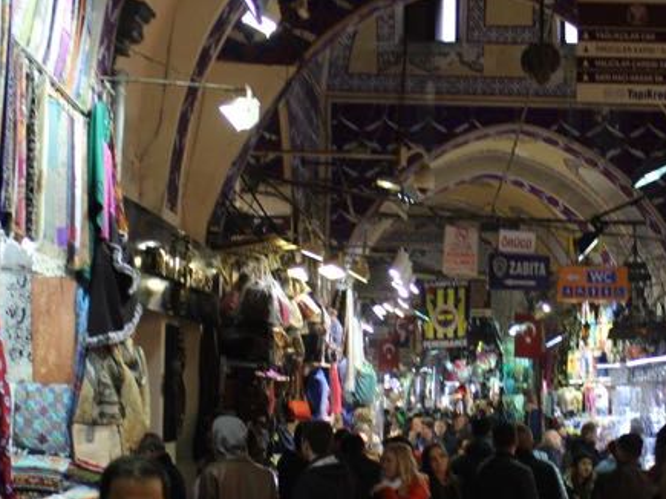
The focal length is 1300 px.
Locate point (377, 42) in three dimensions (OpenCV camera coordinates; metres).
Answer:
(0.64, -2.94, 18.51)

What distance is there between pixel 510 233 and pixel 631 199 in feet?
5.97

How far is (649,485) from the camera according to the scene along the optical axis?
7.33 meters

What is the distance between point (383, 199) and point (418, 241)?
42.3ft

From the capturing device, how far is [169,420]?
32.6 feet

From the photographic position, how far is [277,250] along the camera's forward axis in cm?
1249

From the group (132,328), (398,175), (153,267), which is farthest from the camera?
(398,175)

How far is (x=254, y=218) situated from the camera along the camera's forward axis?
13.3m

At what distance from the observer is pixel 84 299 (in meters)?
7.10

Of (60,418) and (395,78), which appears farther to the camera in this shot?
(395,78)

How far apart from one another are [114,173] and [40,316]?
144cm

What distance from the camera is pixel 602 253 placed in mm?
24608

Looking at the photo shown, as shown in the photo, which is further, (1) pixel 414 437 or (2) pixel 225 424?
(1) pixel 414 437

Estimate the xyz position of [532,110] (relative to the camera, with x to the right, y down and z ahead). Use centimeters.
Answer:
(288, -200, 1866)

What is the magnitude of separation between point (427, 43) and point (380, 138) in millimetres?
1498

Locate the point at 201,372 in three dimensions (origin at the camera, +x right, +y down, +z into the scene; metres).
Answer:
(-1.12, 1.05, 11.08)

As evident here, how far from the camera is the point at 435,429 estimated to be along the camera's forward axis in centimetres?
2072

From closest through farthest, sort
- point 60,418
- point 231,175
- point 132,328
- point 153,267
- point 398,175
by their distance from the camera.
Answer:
point 60,418, point 132,328, point 153,267, point 231,175, point 398,175

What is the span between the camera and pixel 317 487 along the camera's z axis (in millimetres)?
6820

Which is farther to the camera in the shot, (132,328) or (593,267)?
(593,267)

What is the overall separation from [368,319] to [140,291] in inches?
1025

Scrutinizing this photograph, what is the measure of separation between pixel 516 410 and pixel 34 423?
996 inches

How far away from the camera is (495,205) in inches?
1191
